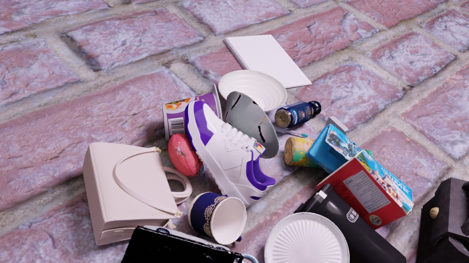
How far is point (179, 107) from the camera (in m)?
0.866
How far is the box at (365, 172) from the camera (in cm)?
90.1
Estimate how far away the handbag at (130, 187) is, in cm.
78.7
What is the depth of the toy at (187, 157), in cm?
84.7
